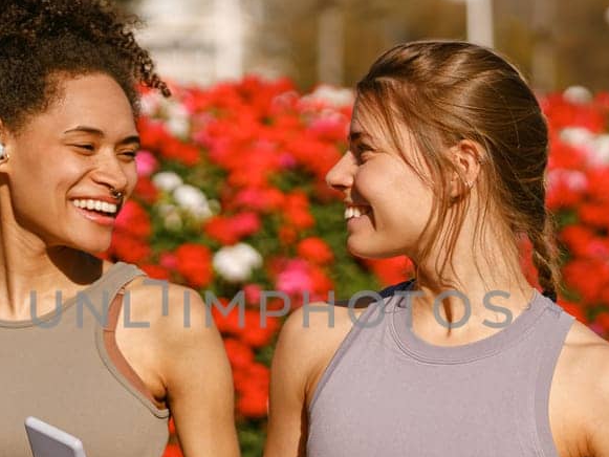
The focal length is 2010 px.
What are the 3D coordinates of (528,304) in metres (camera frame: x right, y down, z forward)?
(0.30, 0.10, 2.69)

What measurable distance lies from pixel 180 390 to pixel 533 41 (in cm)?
7634

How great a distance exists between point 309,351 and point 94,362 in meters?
0.34

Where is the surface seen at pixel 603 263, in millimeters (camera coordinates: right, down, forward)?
(1521, 180, 10280)

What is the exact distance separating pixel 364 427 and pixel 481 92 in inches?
18.4

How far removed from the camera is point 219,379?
9.69ft

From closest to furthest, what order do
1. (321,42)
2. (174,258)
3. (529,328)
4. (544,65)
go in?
(529,328) < (174,258) < (321,42) < (544,65)

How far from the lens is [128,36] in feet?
10.5

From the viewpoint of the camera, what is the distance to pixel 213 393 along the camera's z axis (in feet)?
9.68

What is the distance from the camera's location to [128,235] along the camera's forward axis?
6.58 metres

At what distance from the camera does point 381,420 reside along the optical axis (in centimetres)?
261

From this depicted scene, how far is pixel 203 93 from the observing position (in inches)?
334

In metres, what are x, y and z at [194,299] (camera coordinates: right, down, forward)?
(-0.16, 0.10, 2.98)

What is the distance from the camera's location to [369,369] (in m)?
2.67

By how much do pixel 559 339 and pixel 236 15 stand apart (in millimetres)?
38101

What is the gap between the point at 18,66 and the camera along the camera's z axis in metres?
3.03

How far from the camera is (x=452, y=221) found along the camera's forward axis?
271 centimetres

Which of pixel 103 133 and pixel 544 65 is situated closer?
pixel 103 133

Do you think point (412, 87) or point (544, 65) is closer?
point (412, 87)

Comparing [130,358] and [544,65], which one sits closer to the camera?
[130,358]

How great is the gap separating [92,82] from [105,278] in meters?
0.30

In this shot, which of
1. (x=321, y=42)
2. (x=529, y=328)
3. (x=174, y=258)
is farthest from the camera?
(x=321, y=42)

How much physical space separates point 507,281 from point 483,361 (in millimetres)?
144
